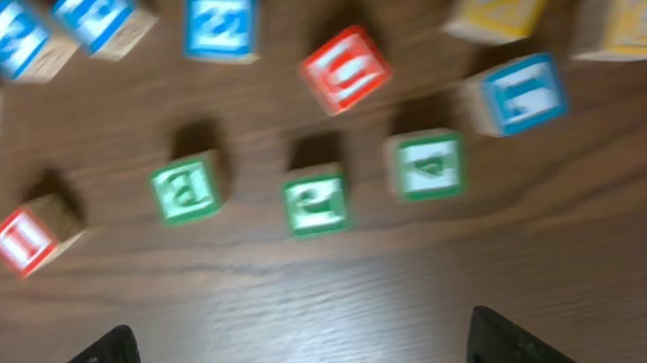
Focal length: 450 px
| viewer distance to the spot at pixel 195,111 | 24.4 centimetres |
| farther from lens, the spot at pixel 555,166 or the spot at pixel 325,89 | the spot at pixel 555,166 |
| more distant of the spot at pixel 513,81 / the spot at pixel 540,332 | the spot at pixel 540,332 |
